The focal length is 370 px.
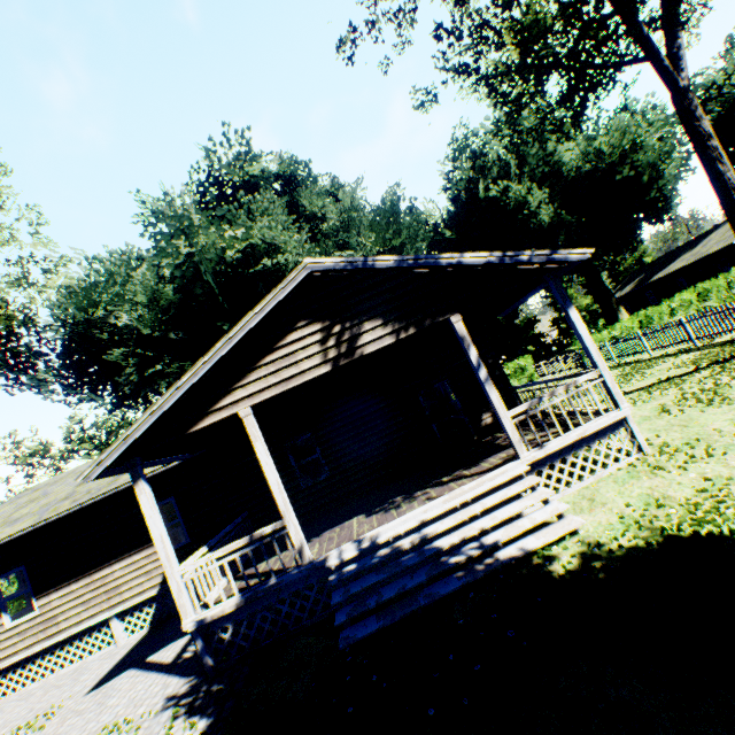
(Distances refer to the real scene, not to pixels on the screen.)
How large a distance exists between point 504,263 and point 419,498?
5651 mm

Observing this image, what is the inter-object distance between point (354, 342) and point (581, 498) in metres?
5.59

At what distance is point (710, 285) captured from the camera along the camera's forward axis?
949 inches

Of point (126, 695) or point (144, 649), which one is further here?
point (144, 649)

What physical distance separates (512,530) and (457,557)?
109 centimetres

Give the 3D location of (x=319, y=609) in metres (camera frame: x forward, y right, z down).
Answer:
(7.34, -0.95, 4.83)

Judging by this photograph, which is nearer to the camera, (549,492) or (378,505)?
(549,492)

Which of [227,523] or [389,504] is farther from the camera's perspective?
[227,523]

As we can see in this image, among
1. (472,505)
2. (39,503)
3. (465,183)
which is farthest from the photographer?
(465,183)

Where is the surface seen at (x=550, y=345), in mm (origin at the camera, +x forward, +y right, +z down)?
(53625, 26729, -3268)

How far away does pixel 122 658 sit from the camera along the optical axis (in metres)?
10.3

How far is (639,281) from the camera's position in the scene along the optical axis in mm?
42406

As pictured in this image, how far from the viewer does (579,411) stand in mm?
9602

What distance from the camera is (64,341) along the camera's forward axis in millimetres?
20141

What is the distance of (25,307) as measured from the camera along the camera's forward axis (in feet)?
56.2

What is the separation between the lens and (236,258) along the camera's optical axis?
1980 cm

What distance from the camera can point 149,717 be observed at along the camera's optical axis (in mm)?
6633

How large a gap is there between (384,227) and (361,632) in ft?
78.0

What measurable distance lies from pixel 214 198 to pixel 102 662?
28.4m

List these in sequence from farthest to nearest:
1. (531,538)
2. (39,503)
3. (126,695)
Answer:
1. (39,503)
2. (126,695)
3. (531,538)

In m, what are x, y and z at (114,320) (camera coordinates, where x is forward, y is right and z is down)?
(20.33, -14.01, -2.57)

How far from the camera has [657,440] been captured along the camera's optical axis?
27.6 feet

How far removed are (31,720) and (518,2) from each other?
23.0 meters
